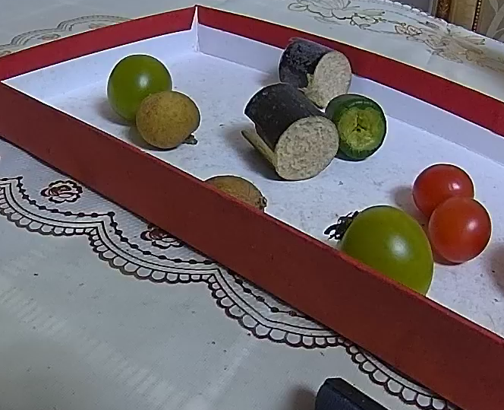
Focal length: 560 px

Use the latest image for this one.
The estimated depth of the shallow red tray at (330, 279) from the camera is 6.8 inches.
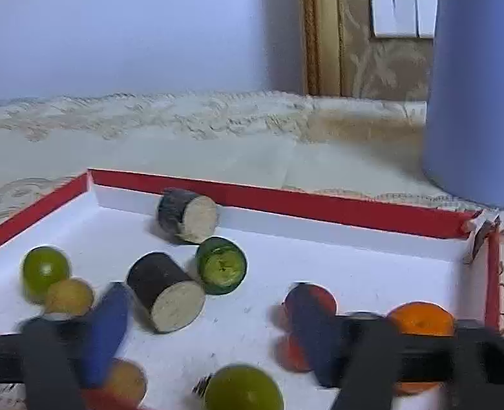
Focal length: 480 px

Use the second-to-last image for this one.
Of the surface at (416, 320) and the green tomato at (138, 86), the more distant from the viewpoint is the green tomato at (138, 86).
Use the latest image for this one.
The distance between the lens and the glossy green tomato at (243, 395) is 7.3 inches.
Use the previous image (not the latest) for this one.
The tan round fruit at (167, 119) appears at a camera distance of 10.2 inches.
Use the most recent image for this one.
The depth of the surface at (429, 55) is 34.1 inches.
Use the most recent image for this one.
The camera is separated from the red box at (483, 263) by 10.5 inches.
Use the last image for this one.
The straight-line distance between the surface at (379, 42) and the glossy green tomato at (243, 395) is 32.1 inches.
